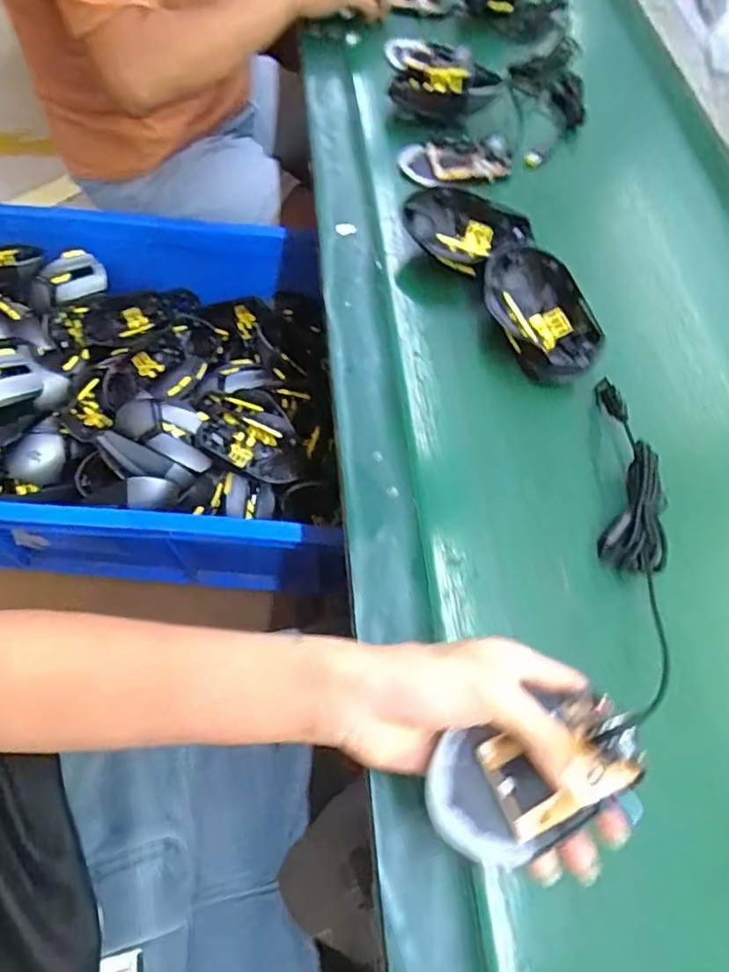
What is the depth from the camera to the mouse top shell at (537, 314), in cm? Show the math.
Opposite edges: (503, 247), (578, 377)
Real size across the view ≈ 12.4 cm
Apparent size = sqrt((578 - 503)^2 + (377 - 247)^2) = 150 px
Focal length ≈ 590 px
Distance from the camera = focal length * real size / apparent size = 590 * 12.4 / 150 = 48.8 cm
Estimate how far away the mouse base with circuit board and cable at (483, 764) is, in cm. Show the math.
Opposite edges: (647, 442), (464, 857)
Real size across the view ≈ 27.9 cm
Apparent size = sqrt((647 - 464)^2 + (857 - 442)^2) = 454 px
Distance from the camera = focal length * real size / apparent size = 590 * 27.9 / 454 = 36.3 cm
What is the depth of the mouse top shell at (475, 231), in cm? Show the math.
Opposite edges: (416, 191), (529, 241)
Real size across the view ≈ 11.0 cm
Apparent size = sqrt((529 - 416)^2 + (241 - 191)^2) = 124 px
Distance from the camera = focal length * real size / apparent size = 590 * 11.0 / 124 = 52.3 cm
